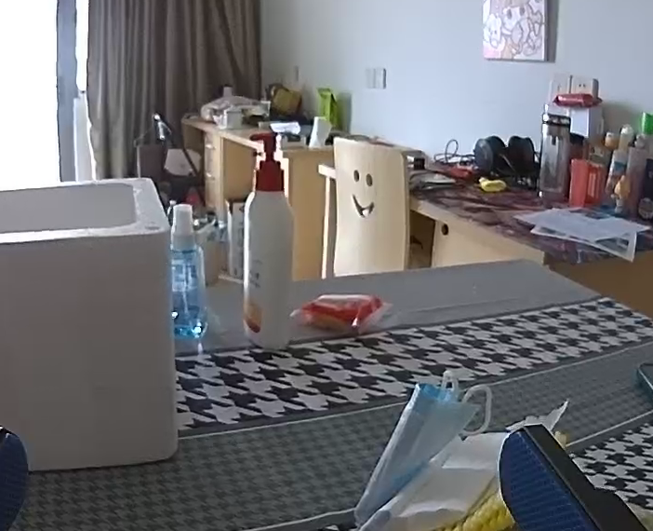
Q1. Where in the image do you see the white foam box, and how far from the camera (in mm)?
A1. [44, 323], 291 mm

Q2. What distance is the spot at pixel [490, 24] from the camera at?
A2. 1717 mm.

Q3. Locate the blue spray bottle with one point.
A3. [187, 279]

Q4. which is deeper the spot at pixel [310, 197] or the spot at pixel [161, 105]
A4. The spot at pixel [161, 105].

